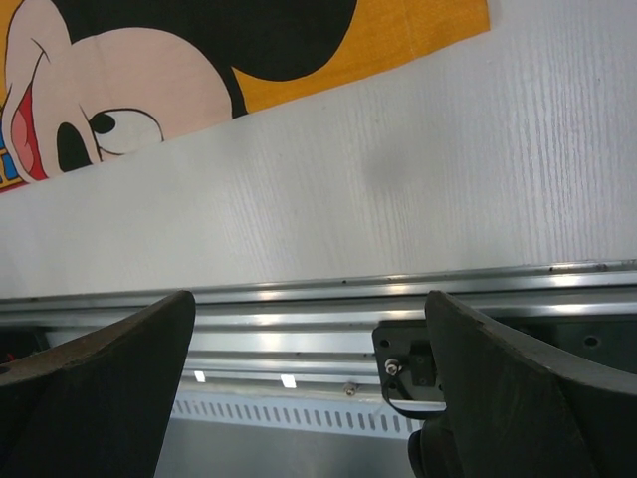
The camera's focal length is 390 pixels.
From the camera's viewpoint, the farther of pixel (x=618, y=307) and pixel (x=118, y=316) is pixel (x=118, y=316).
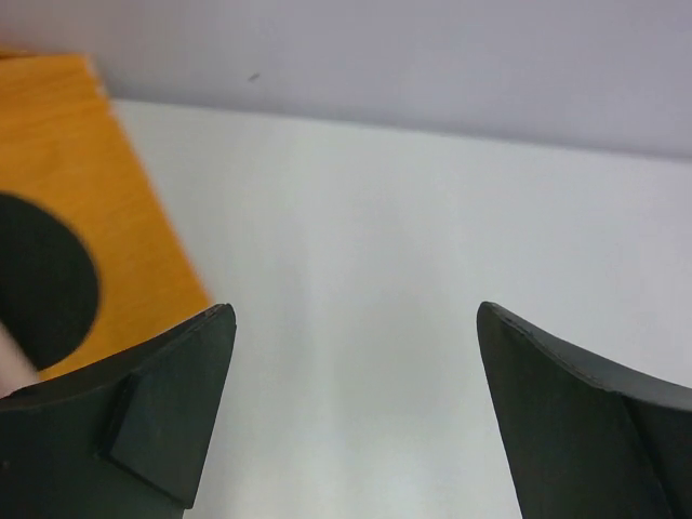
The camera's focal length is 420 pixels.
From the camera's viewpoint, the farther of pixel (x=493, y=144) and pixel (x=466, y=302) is pixel (x=493, y=144).
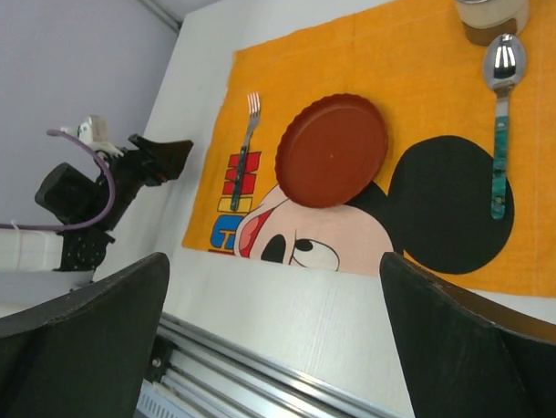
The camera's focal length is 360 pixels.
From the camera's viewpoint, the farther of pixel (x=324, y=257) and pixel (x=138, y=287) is pixel (x=324, y=257).
